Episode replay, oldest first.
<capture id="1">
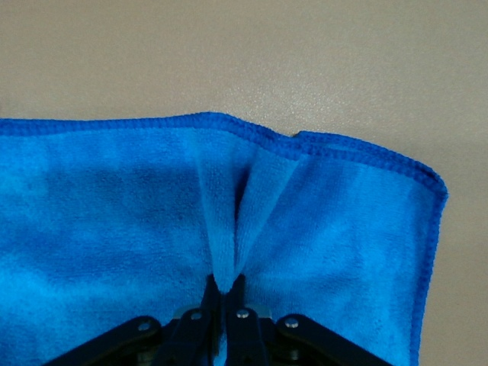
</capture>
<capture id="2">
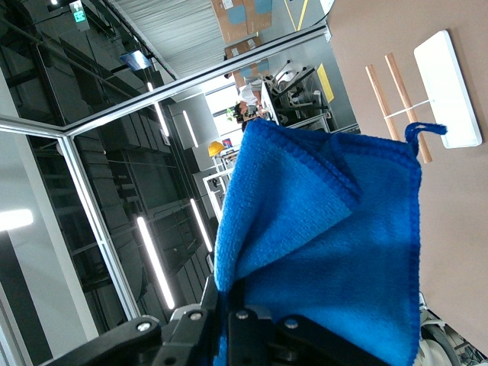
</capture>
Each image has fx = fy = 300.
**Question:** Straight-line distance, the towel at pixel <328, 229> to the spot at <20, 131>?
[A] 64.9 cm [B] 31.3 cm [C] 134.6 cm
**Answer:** C

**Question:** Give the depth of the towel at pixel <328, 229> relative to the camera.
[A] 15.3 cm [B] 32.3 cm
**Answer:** A

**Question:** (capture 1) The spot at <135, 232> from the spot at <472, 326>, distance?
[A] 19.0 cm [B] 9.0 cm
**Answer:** A

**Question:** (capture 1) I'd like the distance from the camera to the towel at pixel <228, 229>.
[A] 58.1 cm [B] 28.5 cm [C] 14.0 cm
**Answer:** C

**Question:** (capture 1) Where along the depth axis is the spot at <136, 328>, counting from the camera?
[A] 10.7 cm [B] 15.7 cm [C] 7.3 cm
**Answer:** A

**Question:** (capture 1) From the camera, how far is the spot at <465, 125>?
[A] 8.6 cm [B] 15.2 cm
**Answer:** B

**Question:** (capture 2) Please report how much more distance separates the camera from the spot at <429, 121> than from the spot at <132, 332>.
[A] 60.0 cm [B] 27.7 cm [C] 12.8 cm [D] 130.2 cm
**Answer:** A

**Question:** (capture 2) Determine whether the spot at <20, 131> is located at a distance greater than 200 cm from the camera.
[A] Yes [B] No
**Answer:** B

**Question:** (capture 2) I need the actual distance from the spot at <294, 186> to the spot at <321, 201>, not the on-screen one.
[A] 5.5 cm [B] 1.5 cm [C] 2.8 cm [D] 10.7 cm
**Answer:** B

